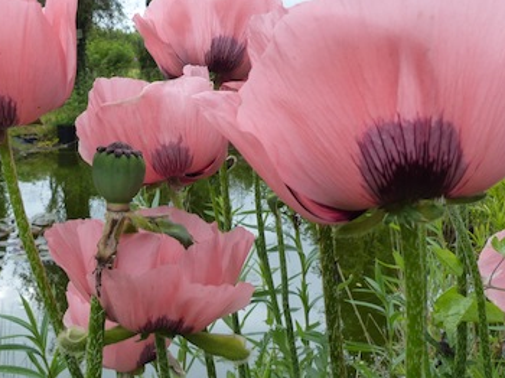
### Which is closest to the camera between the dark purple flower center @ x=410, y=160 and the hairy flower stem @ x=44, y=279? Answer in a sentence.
From the camera's viewpoint, the closer of the dark purple flower center @ x=410, y=160 and the hairy flower stem @ x=44, y=279 is the dark purple flower center.

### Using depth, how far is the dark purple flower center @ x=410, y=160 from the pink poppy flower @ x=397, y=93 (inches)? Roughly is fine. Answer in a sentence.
The distance separating the dark purple flower center @ x=410, y=160 and the pink poppy flower @ x=397, y=93 is roughly 1 in.

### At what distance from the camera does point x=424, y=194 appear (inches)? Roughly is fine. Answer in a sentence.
The z-distance from the camera to point x=424, y=194 is 13 in.

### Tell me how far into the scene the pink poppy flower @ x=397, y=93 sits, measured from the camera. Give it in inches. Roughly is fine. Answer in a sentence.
From the viewpoint of this photo, the pink poppy flower @ x=397, y=93 is 12 in away.

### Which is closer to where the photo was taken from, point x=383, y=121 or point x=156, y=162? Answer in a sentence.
From the camera's viewpoint, the closer of point x=383, y=121 and point x=156, y=162 is point x=383, y=121.

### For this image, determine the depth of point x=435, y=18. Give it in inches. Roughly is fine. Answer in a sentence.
Along the camera's viewing axis, point x=435, y=18 is 12 in out.

